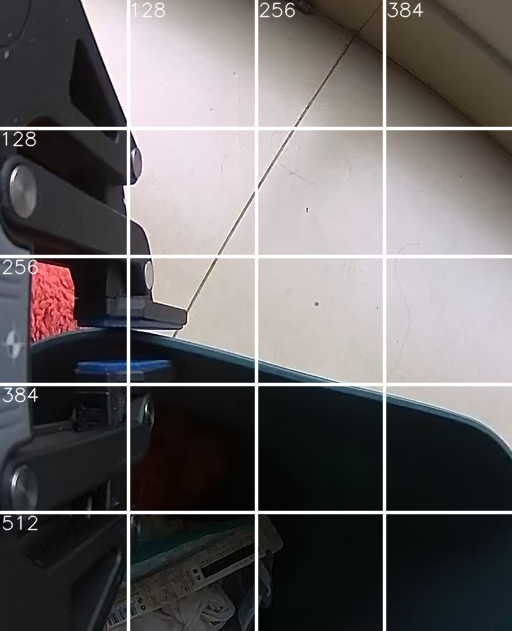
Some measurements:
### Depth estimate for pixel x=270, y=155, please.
Approximately 0.453m.

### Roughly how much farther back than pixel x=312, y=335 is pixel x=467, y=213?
The gap is 0.076m.

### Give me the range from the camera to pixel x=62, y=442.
0.071m.

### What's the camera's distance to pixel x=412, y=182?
That's 0.498m.

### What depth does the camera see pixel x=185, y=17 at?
Estimated at 0.451m.

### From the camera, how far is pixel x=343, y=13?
I'd estimate 0.490m.

